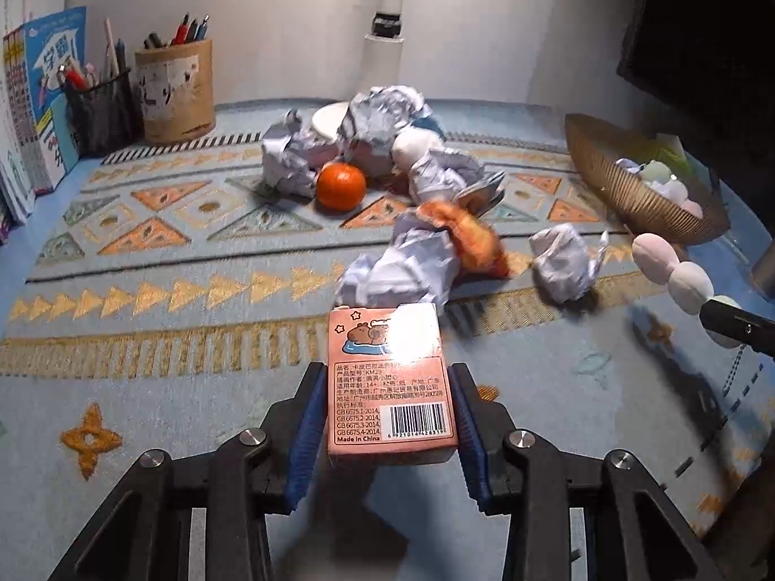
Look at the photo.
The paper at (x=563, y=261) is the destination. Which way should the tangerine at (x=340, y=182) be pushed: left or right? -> right
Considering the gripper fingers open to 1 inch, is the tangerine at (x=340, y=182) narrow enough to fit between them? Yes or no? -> No
